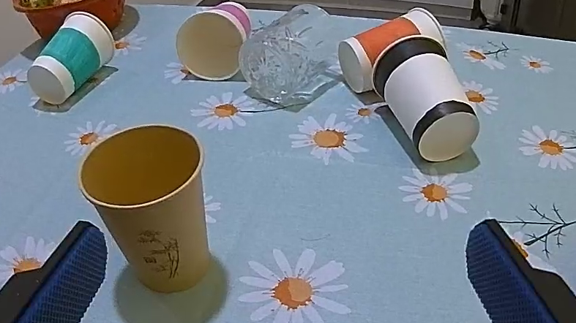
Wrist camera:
> Can you see whether the pink-rimmed cup at column 211, row 48 or the black-banded white cup at column 427, row 93 is farther from the camera? Answer in a sentence.
It would be the pink-rimmed cup.
> So which is further, the teal cup at column 69, row 57 or the tan paper cup at column 154, row 205? Answer in a sentence.
I think the teal cup.
> Please estimate the real-world length of the black-banded white cup at column 427, row 93, taking its longest visible dimension. Tell me briefly.
Roughly 11.1 centimetres at its longest.
> So how far away from us is the orange cup at column 380, row 48 in this picture? Answer in a sentence.
The orange cup at column 380, row 48 sits about 41.4 centimetres away.
